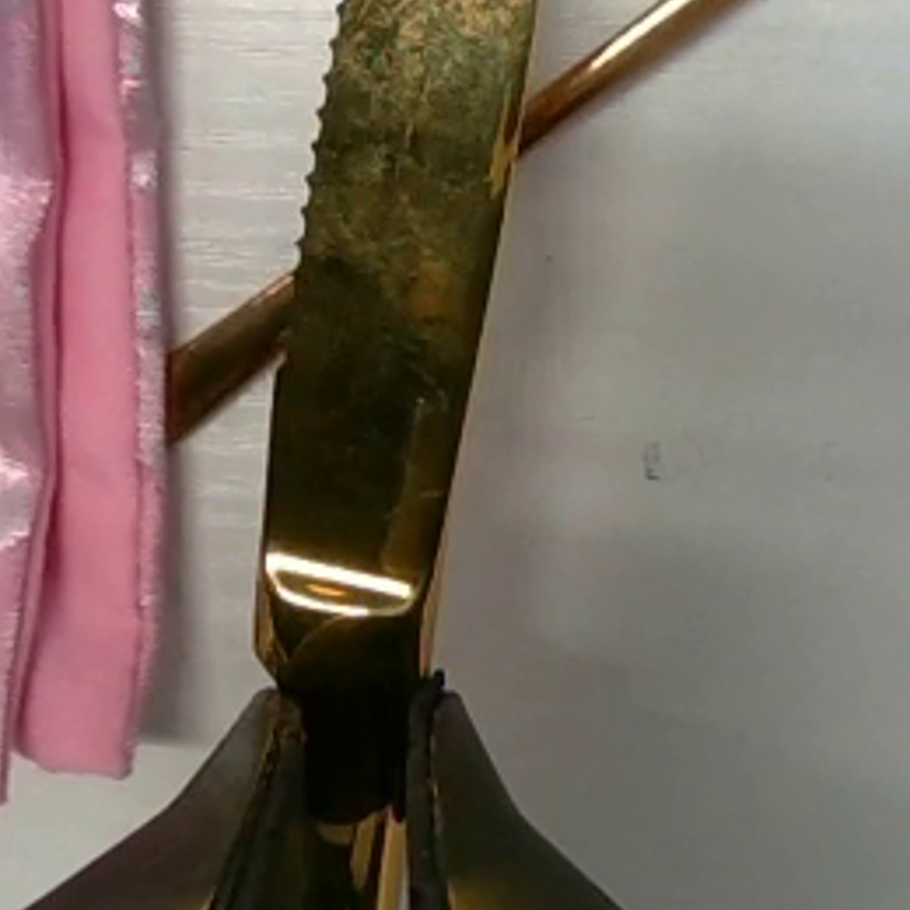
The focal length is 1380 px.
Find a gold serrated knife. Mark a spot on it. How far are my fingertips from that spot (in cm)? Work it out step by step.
Where the fingertips would meet: pixel (362, 723), depth: about 14.9 cm
Gold serrated knife: pixel (439, 5), depth: about 11.8 cm
Ahead = object depth - fingertip depth = 11.8 - 14.9 = -3.1 cm
Right of the fingertips: about 0.8 cm
Down from the fingertips: about -6.5 cm
Total distance = sqrt(ahead^2 + right^2 + down^2) = sqrt((-3.1)^2 + 0.8^2 + (-6.5)^2) = 7.2 cm
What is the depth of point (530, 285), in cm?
15.3
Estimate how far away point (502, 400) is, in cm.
15.8
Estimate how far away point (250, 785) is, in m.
0.112
